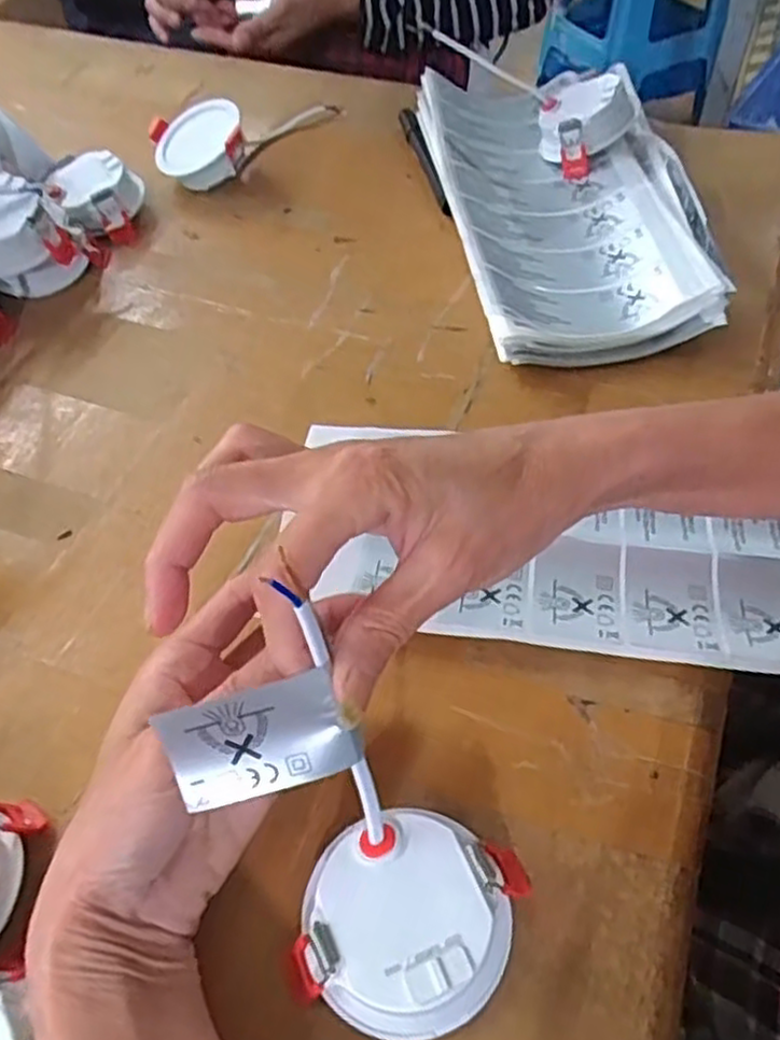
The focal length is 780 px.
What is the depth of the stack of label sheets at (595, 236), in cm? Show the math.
Edge pixels: (424, 75), (725, 323)
True span ≈ 26.9 cm
Span in pixels = sqrt((725 - 424)^2 + (323 - 75)^2) = 390 px
Distance from the camera = focal length * true span / span in pixels = 780 * 26.9 / 390 = 53.8 cm
